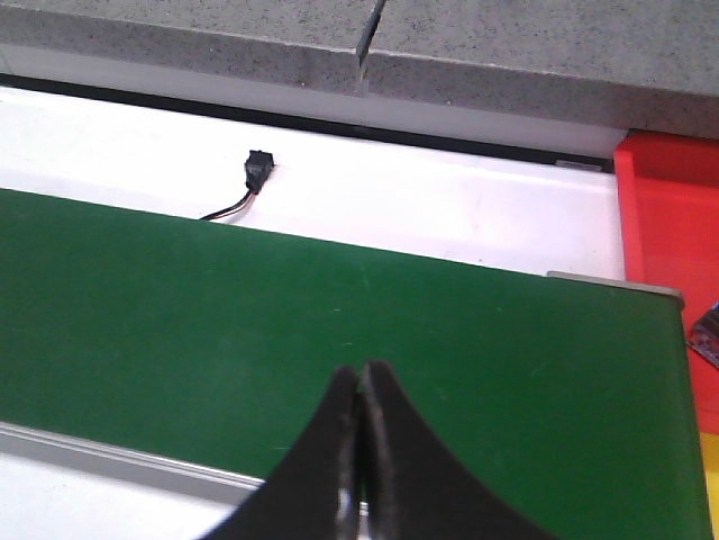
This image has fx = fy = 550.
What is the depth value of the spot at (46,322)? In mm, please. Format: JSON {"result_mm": 321}
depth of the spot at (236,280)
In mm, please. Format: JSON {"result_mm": 336}
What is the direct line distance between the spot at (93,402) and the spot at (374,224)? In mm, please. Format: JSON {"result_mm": 244}
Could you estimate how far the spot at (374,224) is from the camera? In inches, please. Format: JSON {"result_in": 17.8}
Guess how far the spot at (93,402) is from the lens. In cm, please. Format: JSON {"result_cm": 29.2}
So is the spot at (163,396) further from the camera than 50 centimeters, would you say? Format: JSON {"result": false}
